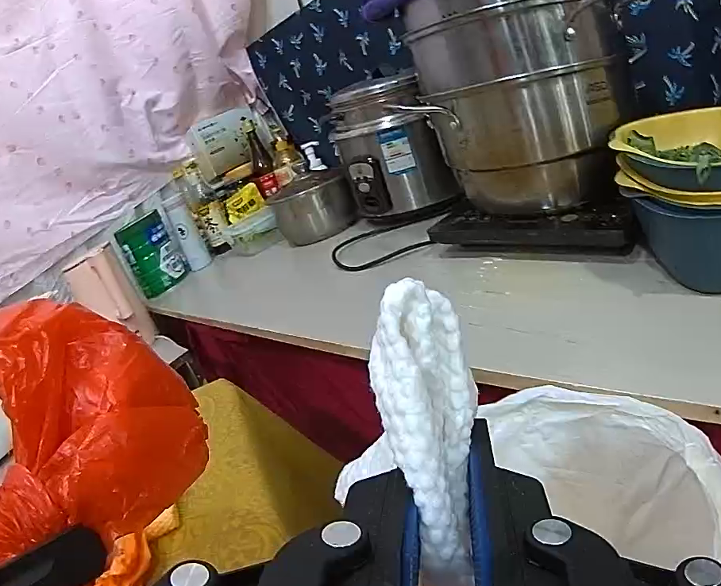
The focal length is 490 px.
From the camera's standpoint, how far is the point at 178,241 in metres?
1.15

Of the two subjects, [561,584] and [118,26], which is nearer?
[561,584]

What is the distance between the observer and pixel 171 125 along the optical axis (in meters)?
1.24

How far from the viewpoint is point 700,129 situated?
438mm

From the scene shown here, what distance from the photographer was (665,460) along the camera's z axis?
28.2 cm

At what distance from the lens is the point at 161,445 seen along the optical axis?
14.7 centimetres

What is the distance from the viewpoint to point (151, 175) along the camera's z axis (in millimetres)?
1218

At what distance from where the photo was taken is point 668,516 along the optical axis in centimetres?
28.9

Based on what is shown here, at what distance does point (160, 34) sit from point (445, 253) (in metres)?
1.02

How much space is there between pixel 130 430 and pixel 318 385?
73.6 centimetres

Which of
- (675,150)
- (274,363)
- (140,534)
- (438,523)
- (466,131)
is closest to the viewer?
(438,523)

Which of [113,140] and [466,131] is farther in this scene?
[113,140]

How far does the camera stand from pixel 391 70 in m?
1.02

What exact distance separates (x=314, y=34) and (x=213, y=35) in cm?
31.7

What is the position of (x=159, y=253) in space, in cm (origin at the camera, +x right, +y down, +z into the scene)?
(-48.4, -9.6, 110.7)

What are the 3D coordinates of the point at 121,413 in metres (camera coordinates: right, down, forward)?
(-0.080, 0.038, 0.145)

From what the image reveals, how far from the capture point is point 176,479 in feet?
0.48

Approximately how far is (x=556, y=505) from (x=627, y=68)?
499 mm

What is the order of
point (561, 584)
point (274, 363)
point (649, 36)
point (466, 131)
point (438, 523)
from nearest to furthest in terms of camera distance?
point (561, 584) < point (438, 523) < point (466, 131) < point (649, 36) < point (274, 363)

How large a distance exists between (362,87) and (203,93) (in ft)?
2.24

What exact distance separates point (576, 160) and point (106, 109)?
1105mm

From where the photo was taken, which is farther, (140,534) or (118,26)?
(118,26)

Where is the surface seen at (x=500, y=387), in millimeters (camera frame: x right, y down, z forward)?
(120, 81, 407)
